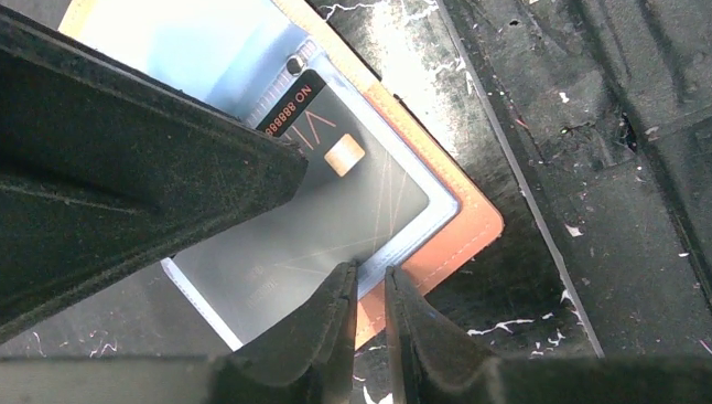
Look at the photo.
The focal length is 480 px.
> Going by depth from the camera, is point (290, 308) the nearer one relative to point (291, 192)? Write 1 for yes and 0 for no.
0
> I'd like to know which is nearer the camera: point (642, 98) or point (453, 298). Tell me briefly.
Of point (453, 298) and point (642, 98), the one nearer the lens is point (642, 98).
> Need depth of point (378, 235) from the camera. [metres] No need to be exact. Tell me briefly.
The camera is separated from point (378, 235) by 0.15 m.
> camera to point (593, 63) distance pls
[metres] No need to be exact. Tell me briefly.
Looking through the camera, point (593, 63) is about 0.13 m away.
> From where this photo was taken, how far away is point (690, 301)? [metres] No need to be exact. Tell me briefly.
The z-distance from the camera to point (690, 301) is 0.14 m.
